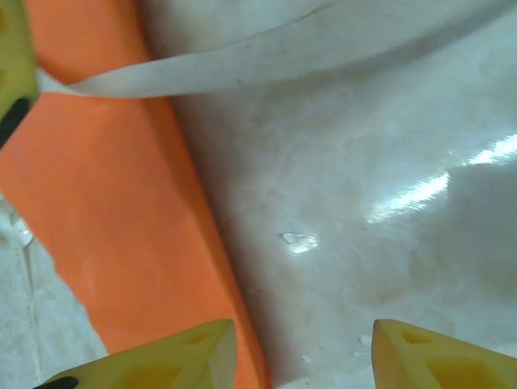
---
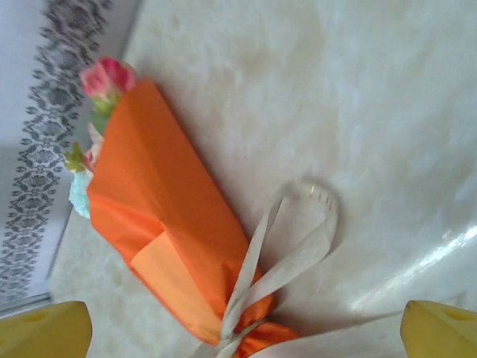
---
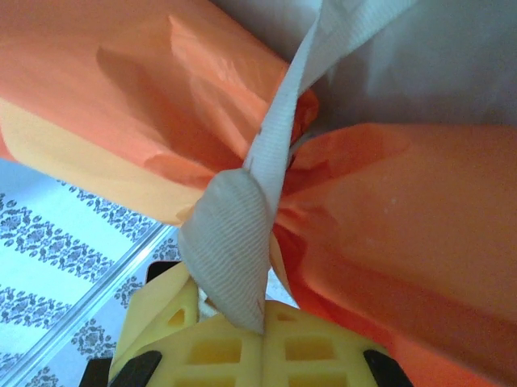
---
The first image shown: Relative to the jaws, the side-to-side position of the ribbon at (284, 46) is 1 cm to the left.
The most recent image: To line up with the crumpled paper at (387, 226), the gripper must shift right.
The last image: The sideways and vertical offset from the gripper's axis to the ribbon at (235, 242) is 1 cm to the left and 3 cm up.
